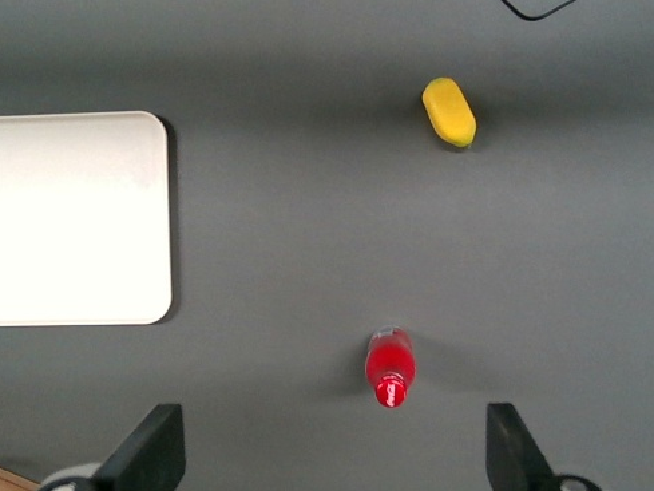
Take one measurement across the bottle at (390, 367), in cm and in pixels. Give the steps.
Real size ≈ 5.0 cm
Edges: (365, 367), (415, 367)
Size in the image = 415 - 365 = 50 px
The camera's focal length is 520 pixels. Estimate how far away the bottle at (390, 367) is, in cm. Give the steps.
Depth = focal length · real size / size in the image = 520 · 5.0 / 50 = 52.0 cm
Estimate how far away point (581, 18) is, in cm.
62.8
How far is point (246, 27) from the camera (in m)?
0.644
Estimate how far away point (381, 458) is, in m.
0.641
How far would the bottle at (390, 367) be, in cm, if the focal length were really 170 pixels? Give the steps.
Depth = focal length · real size / size in the image = 170 · 5.0 / 50 = 17.0 cm
